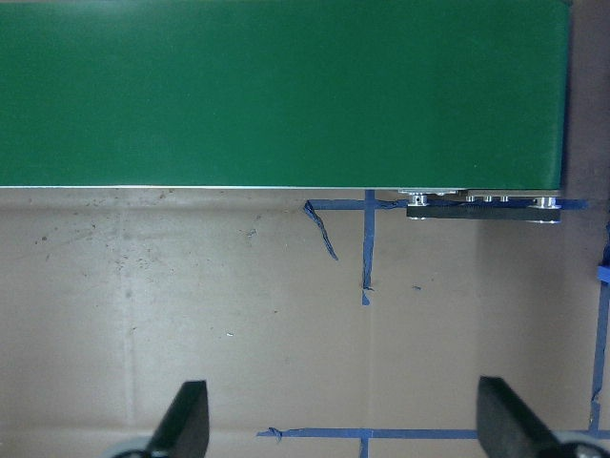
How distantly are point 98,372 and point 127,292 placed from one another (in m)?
0.092

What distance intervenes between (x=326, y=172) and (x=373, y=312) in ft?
0.537

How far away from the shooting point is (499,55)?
356 millimetres

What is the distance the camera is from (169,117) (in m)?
0.366

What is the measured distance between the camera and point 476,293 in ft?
1.461

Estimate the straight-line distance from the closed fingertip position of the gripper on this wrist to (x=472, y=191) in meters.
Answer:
0.255

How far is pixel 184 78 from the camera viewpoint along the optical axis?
14.31 inches

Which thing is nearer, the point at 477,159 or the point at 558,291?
the point at 477,159

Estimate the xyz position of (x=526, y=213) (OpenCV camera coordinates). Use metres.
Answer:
(0.182, -0.013, 0.367)

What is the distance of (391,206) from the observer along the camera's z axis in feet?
1.438

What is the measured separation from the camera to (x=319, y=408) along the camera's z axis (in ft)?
1.514

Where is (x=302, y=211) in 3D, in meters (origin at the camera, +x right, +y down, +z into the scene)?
(-0.004, -0.018, 0.441)

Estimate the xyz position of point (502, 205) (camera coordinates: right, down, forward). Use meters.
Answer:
(0.165, -0.020, 0.373)

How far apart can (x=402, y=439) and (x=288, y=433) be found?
120mm

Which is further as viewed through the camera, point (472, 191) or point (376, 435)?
point (376, 435)

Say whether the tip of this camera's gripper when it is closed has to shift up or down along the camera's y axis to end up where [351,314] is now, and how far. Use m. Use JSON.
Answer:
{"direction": "down", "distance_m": 0.029}

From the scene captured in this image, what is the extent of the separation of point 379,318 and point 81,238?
1.028 ft

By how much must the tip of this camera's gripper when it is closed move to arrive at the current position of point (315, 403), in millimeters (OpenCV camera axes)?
(-2, 123, 301)

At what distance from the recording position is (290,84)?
36.2 cm

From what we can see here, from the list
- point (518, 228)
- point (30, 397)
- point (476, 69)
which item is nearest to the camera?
point (476, 69)

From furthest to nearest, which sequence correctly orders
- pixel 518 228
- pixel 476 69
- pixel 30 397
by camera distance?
1. pixel 30 397
2. pixel 518 228
3. pixel 476 69

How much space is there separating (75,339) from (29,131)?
216 mm

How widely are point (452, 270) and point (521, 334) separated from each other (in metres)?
0.097

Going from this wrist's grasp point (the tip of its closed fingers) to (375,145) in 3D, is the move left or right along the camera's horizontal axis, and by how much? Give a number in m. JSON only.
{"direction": "right", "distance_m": 0.044}

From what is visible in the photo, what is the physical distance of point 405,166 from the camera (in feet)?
1.197

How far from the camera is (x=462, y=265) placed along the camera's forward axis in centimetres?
44.3
